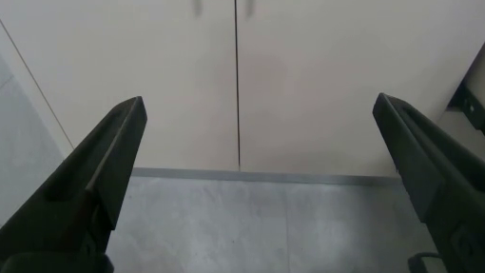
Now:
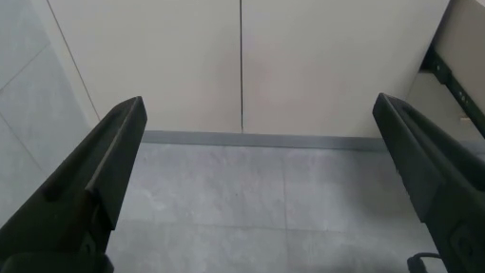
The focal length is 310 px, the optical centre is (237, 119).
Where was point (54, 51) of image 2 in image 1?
[19, 86]
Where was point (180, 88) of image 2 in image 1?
[167, 125]
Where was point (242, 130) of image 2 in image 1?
[240, 168]
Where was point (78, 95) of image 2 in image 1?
[51, 131]
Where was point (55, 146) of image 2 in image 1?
[22, 195]
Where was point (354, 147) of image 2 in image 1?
[365, 183]
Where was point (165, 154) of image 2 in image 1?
[154, 190]
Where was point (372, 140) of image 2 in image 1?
[385, 175]
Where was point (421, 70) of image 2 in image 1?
[451, 107]
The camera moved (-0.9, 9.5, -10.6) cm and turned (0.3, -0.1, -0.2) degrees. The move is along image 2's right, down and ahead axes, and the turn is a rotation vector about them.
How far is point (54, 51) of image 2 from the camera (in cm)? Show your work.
In image 1: (19, 86)
Lens distortion: small
With the camera's turn undone = (19, 86) rotated by (-0.3, 0.1, 0.2) degrees = (20, 87)
Parallax in y = 87 − 51 = 36 px
Pixels from centre = 87 − 119 = -32 px
Depth = (focal length × move down − pixels from centre × move ahead) ÷ parallax = (310 × 9.5 − (-32) × (-10.6)) ÷ 36 = (2945 − 339.2) ÷ 36 = 2605.8 ÷ 36 = 72.4 cm
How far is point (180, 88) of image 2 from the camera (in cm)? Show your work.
In image 1: (167, 125)
Lens distortion: small
With the camera's turn undone = (167, 125) rotated by (-0.3, 0.1, 0.2) degrees = (168, 126)
Parallax in y = 126 − 88 = 38 px
Pixels from centre = 126 − 119 = 7 px
Depth = (focal length × move down − pixels from centre × move ahead) ÷ parallax = (310 × 9.5 − 7 × (-10.6)) ÷ 38 = (2945 − (-74.2)) ÷ 38 = 3019.2 ÷ 38 = 79.5 cm
